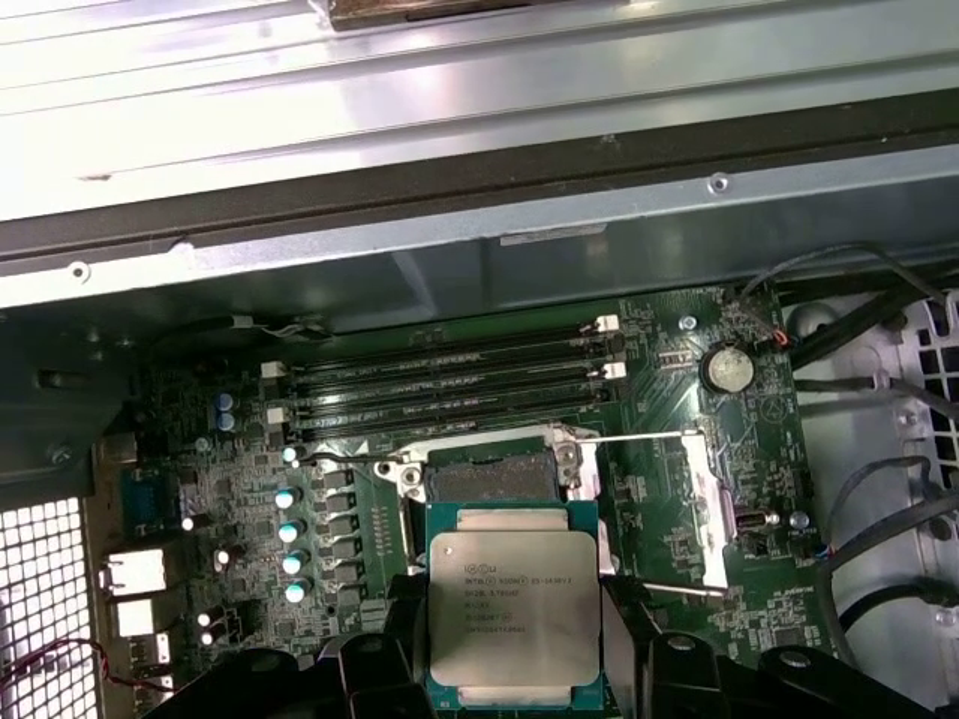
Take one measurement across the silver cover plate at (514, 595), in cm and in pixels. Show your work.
Actual size ≈ 3.8 cm
Edges: (514, 532), (514, 686)
Size in pixels = 686 - 532 = 154 px
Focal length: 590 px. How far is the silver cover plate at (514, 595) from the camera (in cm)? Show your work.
Depth = focal length * actual size / size in pixels = 590 * 3.8 / 154 = 14.6 cm
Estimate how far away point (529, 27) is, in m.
0.308
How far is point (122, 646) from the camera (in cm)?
24.4
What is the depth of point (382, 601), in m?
0.265
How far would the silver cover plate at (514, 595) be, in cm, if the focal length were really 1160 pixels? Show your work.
Depth = focal length * actual size / size in pixels = 1160 * 3.8 / 154 = 28.6 cm
